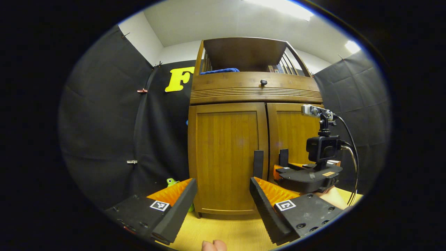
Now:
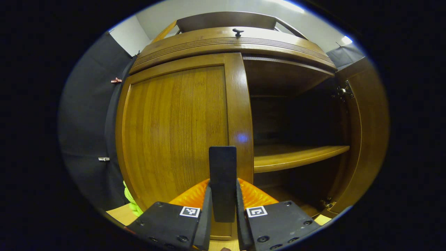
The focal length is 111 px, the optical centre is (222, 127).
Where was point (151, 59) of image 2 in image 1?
[208, 96]
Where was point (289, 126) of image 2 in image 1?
hidden
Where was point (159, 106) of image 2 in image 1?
[224, 132]
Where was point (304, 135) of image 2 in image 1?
hidden
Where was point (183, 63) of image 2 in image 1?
[235, 108]
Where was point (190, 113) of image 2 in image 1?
[242, 137]
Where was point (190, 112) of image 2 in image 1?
[241, 136]
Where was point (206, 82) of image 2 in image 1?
[248, 121]
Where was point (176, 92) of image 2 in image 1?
[233, 125]
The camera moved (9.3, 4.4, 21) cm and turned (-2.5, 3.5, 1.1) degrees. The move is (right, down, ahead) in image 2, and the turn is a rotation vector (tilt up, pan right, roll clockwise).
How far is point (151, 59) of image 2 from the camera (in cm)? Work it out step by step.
Same point in image 1: (208, 96)
Lens distortion: too large to triangulate
Depth by eye ≈ 18.1 cm
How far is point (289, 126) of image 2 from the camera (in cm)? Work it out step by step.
Same point in image 1: hidden, so can't triangulate
Depth by eye ≈ 50.4 cm
